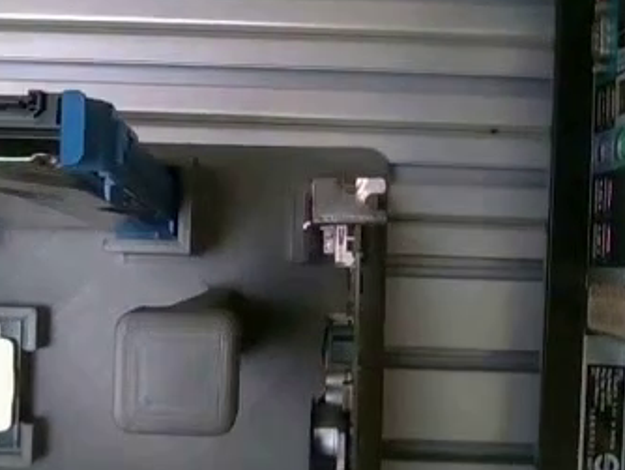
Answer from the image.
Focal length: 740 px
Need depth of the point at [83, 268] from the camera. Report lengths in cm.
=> Approximately 30.2 centimetres.
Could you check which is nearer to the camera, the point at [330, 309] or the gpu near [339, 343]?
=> The gpu near [339, 343], I think.
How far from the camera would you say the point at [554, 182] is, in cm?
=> 30.8 centimetres, roughly.
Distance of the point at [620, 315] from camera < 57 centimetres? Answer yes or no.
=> Yes
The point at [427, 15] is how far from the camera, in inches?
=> 12.6 inches from the camera.
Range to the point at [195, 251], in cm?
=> Estimated at 28.8 centimetres.
